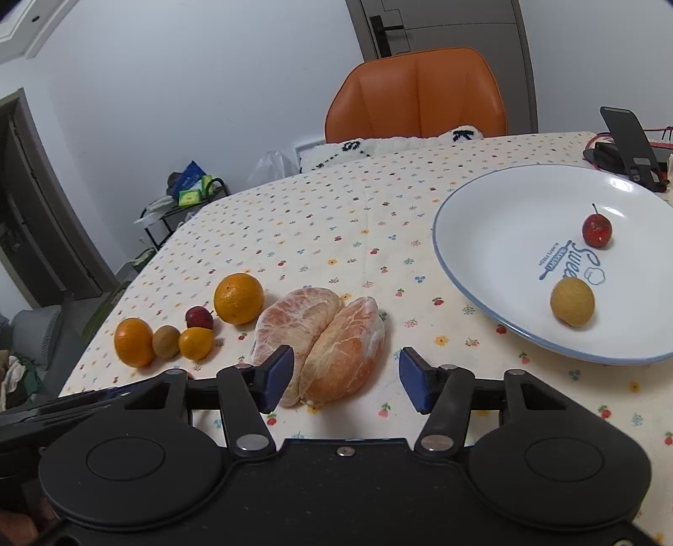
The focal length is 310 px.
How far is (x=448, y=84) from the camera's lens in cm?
60.4

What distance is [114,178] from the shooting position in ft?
5.860

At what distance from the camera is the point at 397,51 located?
4.098 feet

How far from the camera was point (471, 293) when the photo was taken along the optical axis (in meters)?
0.139

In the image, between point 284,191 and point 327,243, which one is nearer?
point 327,243

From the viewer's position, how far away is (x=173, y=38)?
3.912 ft

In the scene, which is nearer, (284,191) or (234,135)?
(284,191)

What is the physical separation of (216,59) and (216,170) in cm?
70.6

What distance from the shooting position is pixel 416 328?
0.605ft

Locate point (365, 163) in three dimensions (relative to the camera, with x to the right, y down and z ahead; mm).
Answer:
(28, -171, 450)

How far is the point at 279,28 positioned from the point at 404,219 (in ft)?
5.199

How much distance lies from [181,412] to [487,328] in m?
0.160

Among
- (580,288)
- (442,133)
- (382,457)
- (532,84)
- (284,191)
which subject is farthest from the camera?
(532,84)

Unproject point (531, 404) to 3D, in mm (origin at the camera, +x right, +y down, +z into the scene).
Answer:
(53, 37, 73)

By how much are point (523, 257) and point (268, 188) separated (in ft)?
1.307

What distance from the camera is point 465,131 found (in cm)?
57.6

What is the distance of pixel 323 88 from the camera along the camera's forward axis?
4.668ft

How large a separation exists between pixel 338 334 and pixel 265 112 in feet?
5.563

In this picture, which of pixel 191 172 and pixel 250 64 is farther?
pixel 191 172

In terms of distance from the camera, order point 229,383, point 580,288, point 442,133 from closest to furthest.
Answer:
point 229,383 → point 580,288 → point 442,133

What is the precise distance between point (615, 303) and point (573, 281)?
4.6cm

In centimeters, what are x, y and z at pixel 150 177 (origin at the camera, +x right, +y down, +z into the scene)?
(-135.4, -69.2, 178.1)

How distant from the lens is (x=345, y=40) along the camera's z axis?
124.6cm
